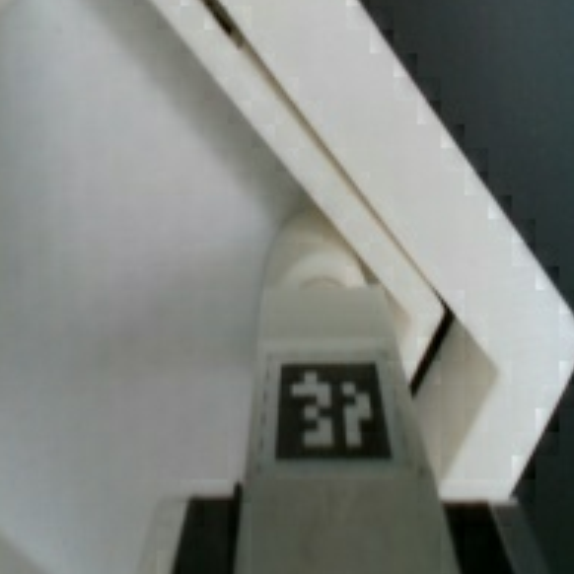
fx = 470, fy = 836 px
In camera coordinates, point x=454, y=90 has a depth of 5.9in.
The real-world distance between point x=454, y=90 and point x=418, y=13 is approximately 0.7in.
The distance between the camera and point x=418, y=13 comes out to 5.7in.
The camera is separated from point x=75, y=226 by 6.0in.
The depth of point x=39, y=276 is 6.1in.
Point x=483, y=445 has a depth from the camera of 5.7in.
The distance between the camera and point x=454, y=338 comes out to 6.1in.
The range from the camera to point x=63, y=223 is 6.0in.
